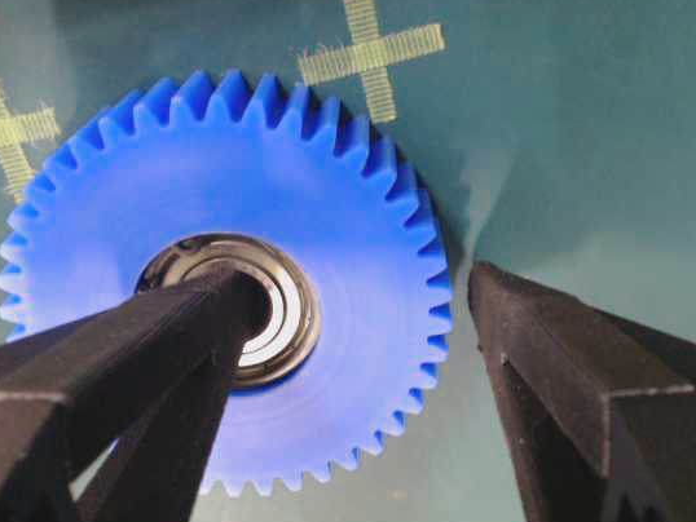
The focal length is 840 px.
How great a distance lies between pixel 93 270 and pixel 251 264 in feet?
0.092

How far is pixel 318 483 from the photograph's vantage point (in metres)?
0.195

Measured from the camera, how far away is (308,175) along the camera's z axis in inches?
5.65

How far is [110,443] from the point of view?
0.318ft

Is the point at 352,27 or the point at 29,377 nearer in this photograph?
the point at 29,377

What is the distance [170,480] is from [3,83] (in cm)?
8.1

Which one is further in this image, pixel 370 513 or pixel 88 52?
pixel 370 513

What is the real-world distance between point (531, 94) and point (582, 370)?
71mm

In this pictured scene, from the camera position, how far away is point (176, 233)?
0.148 m

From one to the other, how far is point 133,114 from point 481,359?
0.289ft

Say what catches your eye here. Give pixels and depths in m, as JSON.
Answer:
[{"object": "large gear", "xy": [360, 284], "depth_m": 0.152}]

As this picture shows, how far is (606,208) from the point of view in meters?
0.165

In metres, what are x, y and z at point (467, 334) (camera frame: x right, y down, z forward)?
(0.025, 0.015, 0.177)

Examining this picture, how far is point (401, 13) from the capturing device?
14.8cm

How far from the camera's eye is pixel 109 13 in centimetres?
14.9

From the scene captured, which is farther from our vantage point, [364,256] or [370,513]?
[370,513]

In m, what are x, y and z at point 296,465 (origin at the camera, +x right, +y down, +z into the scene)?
(-0.010, 0.041, 0.167)

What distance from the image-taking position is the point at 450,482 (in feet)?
0.639
